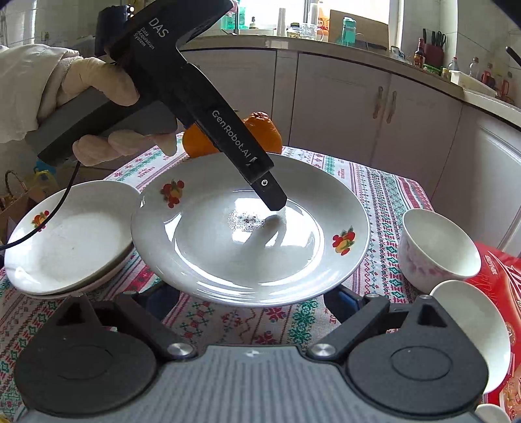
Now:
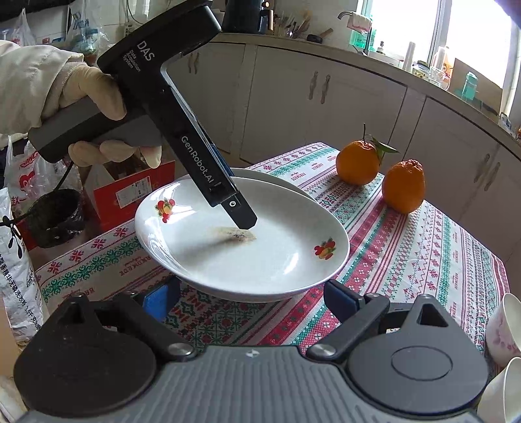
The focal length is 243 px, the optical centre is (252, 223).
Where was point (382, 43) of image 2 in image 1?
[253, 18]
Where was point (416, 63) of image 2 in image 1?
[290, 27]
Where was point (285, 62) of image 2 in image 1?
hidden
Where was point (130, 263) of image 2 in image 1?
[9, 295]
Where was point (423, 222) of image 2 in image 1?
hidden
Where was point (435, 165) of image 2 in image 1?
[327, 115]
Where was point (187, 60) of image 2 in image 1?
hidden
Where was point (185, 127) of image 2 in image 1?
moved
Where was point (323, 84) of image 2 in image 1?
hidden
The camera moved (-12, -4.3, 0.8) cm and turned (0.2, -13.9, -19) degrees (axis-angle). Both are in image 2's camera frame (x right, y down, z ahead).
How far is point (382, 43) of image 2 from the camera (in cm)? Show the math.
Match in image 1: (253, 18)
Lens distortion: too large to triangulate
Estimated depth: about 100.4 cm
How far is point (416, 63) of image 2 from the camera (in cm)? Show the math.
Match in image 1: (290, 27)
Lens distortion: too large to triangulate
Estimated depth: about 87.6 cm
